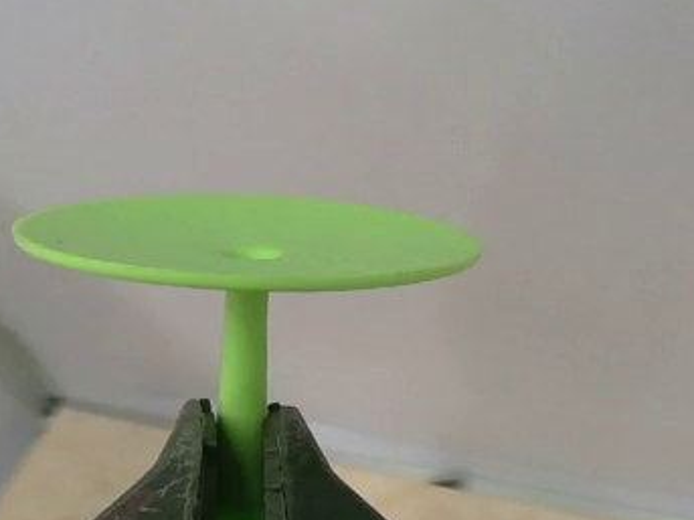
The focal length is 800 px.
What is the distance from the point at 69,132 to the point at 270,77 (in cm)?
19.1

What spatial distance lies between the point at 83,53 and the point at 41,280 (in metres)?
0.347

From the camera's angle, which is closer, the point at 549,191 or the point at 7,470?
the point at 549,191

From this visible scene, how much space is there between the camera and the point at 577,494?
0.619 m

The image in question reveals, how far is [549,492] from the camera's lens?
0.628 meters

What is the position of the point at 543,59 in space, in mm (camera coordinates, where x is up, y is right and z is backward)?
(90, 88, -374)

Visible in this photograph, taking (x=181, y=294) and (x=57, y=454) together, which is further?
(x=57, y=454)

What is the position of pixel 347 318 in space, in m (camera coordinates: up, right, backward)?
(-0.045, -0.001, -0.604)

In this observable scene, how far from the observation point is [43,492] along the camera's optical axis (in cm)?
82.0

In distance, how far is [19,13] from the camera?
48.3 centimetres

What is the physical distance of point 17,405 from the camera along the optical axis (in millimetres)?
958

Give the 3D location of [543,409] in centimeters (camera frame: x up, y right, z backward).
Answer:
(-11.0, 14.2, -58.9)

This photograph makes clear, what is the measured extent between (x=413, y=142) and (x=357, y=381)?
0.283 meters

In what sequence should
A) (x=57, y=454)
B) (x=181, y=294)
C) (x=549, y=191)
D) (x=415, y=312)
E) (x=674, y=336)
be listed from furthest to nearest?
1. (x=57, y=454)
2. (x=181, y=294)
3. (x=415, y=312)
4. (x=674, y=336)
5. (x=549, y=191)

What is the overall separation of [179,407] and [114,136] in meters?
0.388

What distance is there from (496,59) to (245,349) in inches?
11.45

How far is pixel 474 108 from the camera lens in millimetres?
410

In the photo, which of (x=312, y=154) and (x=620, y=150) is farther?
(x=312, y=154)

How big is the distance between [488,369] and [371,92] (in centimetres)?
24.3

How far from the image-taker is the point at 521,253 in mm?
476

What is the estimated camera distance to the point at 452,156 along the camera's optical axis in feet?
1.445

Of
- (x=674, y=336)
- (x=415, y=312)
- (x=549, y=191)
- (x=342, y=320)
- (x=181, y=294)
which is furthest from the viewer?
(x=181, y=294)

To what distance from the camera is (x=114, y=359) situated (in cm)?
84.2
